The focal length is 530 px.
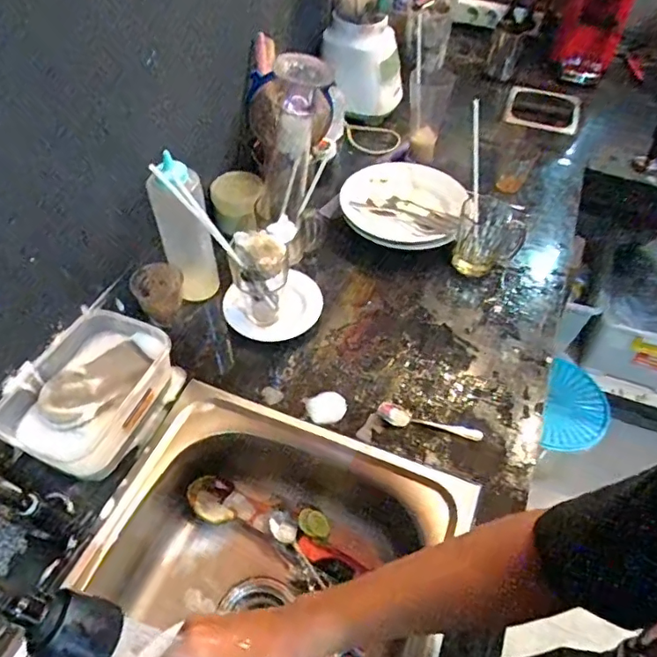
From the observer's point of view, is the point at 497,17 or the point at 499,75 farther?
the point at 497,17

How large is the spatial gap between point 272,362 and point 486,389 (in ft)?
1.003

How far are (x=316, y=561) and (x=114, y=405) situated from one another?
1.064 ft

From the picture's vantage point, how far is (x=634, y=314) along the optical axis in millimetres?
1438

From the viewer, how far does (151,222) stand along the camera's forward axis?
2.456ft

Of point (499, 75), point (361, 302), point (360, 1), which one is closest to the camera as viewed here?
point (361, 302)

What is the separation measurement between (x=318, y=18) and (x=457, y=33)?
2.061 ft

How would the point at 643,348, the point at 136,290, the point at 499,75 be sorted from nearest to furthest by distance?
1. the point at 136,290
2. the point at 499,75
3. the point at 643,348

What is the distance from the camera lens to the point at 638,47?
1.299m

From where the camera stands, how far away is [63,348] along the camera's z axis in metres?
0.682

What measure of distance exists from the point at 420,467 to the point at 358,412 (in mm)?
109

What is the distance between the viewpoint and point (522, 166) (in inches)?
39.88

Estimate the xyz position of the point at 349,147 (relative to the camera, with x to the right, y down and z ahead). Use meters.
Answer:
(0.044, -0.387, 1.133)

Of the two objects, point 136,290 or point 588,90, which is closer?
point 136,290

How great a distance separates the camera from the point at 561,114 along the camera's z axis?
1.312 meters

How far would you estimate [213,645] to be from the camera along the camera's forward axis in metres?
0.421

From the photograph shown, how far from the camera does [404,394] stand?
28.82 inches

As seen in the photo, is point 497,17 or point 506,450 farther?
point 497,17

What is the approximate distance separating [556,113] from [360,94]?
1.654ft

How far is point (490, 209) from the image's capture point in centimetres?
90.2

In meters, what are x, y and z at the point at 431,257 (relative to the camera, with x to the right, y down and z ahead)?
(0.173, -0.119, 0.888)

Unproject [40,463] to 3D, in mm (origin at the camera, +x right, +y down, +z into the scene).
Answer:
(-338, 158, 622)

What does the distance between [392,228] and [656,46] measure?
94.8cm
